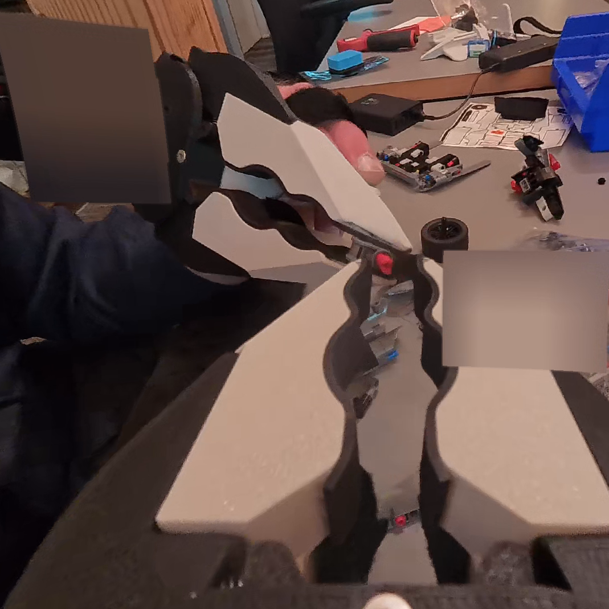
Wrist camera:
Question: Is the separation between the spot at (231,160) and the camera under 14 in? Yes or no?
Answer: Yes.

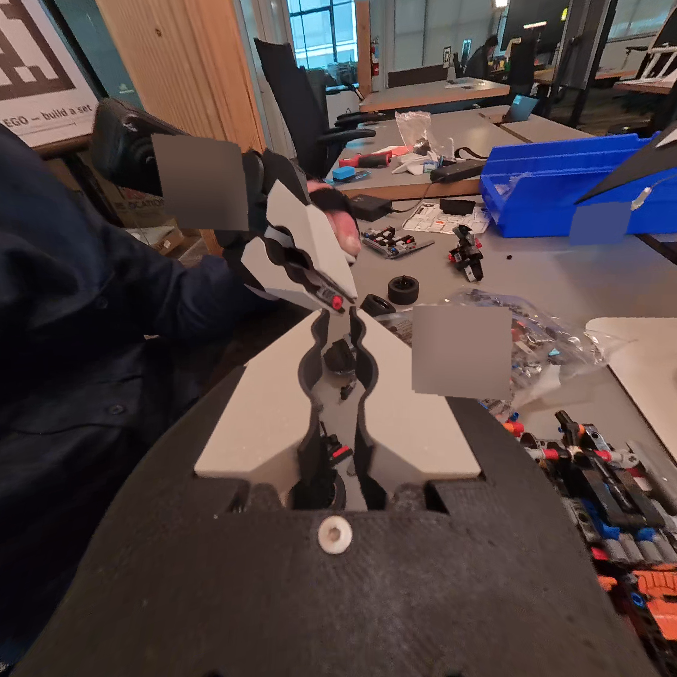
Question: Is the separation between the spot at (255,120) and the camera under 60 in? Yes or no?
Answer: Yes.

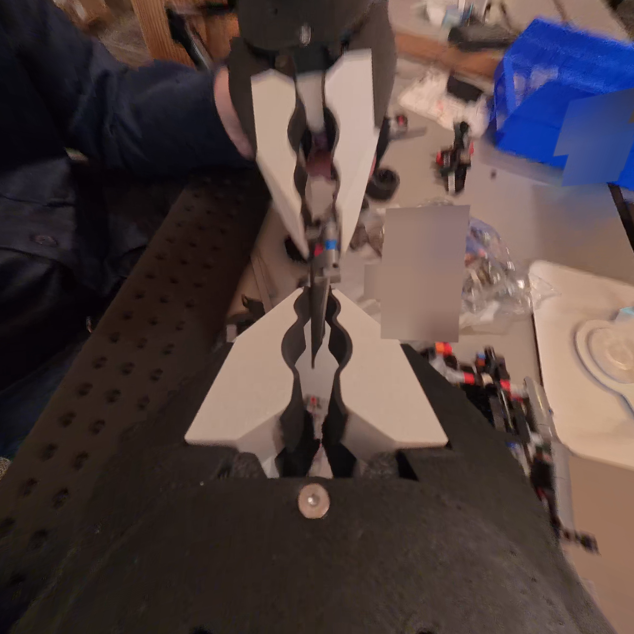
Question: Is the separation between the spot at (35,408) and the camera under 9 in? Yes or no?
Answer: No.

